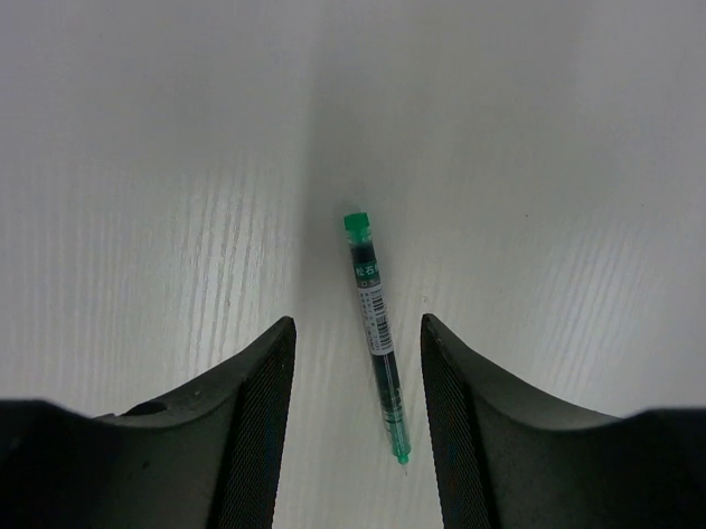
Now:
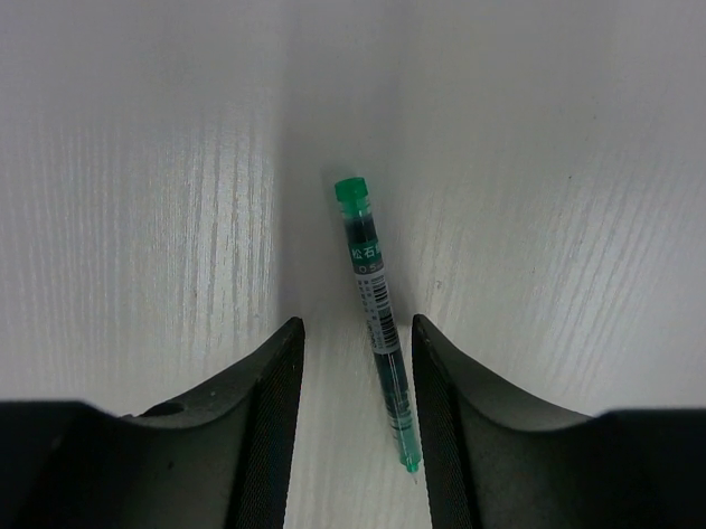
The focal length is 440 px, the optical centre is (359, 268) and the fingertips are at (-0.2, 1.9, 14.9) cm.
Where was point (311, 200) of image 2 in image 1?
[325, 229]
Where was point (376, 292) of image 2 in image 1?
[374, 303]
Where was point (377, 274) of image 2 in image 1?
[375, 288]
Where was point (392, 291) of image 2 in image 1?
[387, 302]
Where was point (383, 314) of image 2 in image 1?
[379, 321]
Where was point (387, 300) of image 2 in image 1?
[383, 309]
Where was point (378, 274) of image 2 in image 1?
[376, 288]
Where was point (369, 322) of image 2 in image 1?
[368, 328]
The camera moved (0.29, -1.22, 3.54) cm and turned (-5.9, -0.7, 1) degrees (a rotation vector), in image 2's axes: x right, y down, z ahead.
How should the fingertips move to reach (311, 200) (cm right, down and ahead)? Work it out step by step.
In image 1: (325, 229)
Lens distortion: small
Without the rotation = (325, 229) rotated by (5.9, 0.7, -1) degrees = (329, 183)
Parallax in x = 329 − 311 = 18 px
Pixels from centre = 329 − 359 = -30 px
Depth = (focal length × move right − pixels from centre × move ahead) ÷ parallax = (440 × 0.29 − (-30) × 3.54) ÷ 18 = (127.6 − (-106.2)) ÷ 18 = 233.8 ÷ 18 = 13.0 cm
Right of the camera = (x − centre x) × depth ÷ focal length = (311 − 359) × 13.0 ÷ 440 = -1.4 cm
Down from the camera = (y − centre y) × depth ÷ focal length = (200 − 268) × 13.0 ÷ 440 = -2.0 cm
From the fingertips = (right, down, depth) − fingertips = (-1.4, -2.0, 13.0) − (-0.2, 1.9, 14.9) = (-1.2, -3.9, -1.9) cm
Between the fingers? no
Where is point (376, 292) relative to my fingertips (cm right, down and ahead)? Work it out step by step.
In image 1: (374, 303)
Lens distortion: small
Without the rotation = (374, 303) rotated by (5.9, 0.7, -1) degrees = (380, 257)
Parallax in y = 257 − 292 = -35 px
Pixels from centre = 257 − 268 = -11 px
Depth = (focal length × move down − pixels from centre × move ahead) ÷ parallax = (440 × (-1.22) − (-11) × 3.54) ÷ (-35) = (-536.8 − (-38.94)) ÷ (-35) = -497.86 ÷ (-35) = 14.2 cm
Right of the camera = (x − centre x) × depth ÷ focal length = (376 − 359) × 14.2 ÷ 440 = 0.5 cm
Down from the camera = (y − centre y) × depth ÷ focal length = (292 − 268) × 14.2 ÷ 440 = 0.8 cm
From the fingertips = (right, down, depth) − fingertips = (0.5, 0.8, 14.2) − (-0.2, 1.9, 14.9) = (0.7, -1.1, -0.7) cm
Between the fingers? maybe
